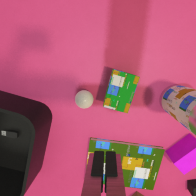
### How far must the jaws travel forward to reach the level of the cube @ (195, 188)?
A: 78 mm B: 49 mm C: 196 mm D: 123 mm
C

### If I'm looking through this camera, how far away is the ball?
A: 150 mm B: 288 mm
B

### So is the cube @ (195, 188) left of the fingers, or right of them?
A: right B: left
A

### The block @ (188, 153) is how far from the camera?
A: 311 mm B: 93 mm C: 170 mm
A

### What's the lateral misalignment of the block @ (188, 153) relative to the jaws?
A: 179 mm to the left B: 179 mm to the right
B

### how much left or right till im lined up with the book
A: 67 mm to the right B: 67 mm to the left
A

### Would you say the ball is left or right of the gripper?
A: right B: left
B

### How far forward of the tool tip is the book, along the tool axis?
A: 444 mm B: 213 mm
B

